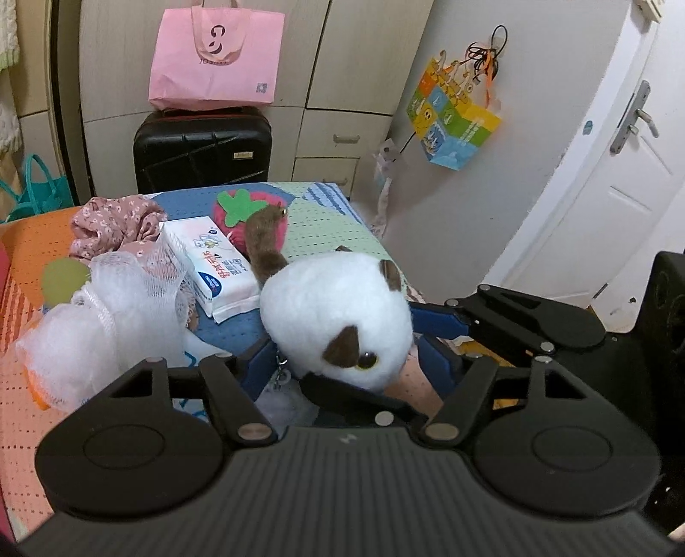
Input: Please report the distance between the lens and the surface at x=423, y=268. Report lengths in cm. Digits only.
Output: 102.2
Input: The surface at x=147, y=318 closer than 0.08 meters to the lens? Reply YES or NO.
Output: NO
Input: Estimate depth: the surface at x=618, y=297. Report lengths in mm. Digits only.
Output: 1126
